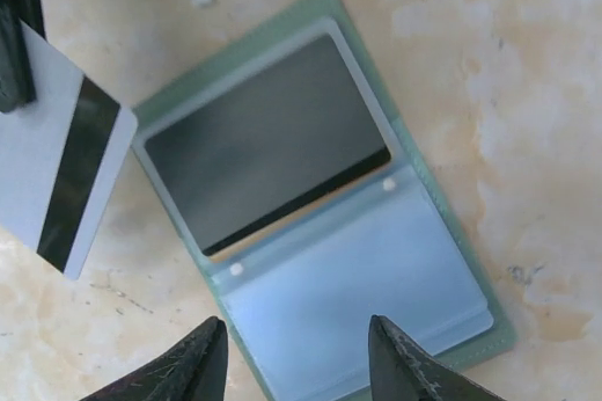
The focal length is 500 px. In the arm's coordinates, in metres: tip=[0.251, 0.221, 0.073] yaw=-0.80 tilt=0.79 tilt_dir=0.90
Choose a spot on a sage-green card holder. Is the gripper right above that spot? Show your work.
Sage-green card holder: pixel (322, 231)
Spot straight below the gripper: (317, 296)
Error right in the picture ≈ 0.002 m
Error up in the picture ≈ 0.026 m
Picture right, in the arm's axes = (cos(yaw), sin(yaw)) = (cos(-0.80), sin(-0.80)) = (0.697, -0.717)
Picture up, in the arm's axes = (-sin(yaw), cos(yaw)) = (0.717, 0.697)
Move = error right × picture right + error up × picture up = 0.002 × (0.697, -0.717) + 0.026 × (0.717, 0.697) = (0.020, 0.017) m
Target = tip + move = (0.251, 0.221) + (0.020, 0.017) = (0.271, 0.238) m
Distance to move = √(0.020² + 0.017²) = 0.026 m
Lined up (within 0.02 m)? 0.026 ≥ 0.02, so no
